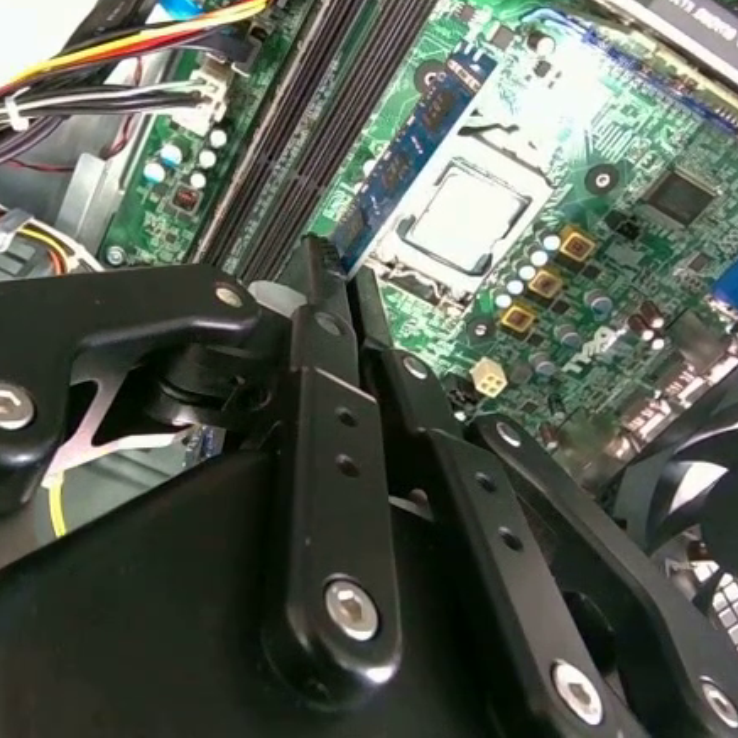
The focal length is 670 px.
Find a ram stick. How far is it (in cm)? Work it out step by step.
Pixel: (416, 147)
Endpoints: (390, 142), (424, 164)
Span in pixels = √((424 - 390)² + (164 - 142)²) = 40 px
Physical span ≈ 1.5 cm
Depth = focal length × physical span / span in pixels = 670 × 1.5 / 40 = 25.1 cm
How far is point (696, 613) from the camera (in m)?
0.09
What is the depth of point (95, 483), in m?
0.33
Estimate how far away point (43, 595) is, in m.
0.06
